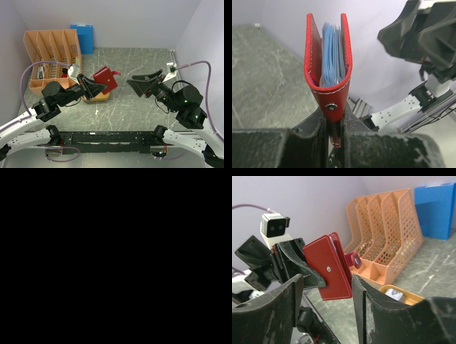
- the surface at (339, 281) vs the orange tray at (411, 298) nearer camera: surface at (339, 281)
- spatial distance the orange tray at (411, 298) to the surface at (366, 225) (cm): 45
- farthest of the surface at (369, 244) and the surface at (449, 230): surface at (369, 244)
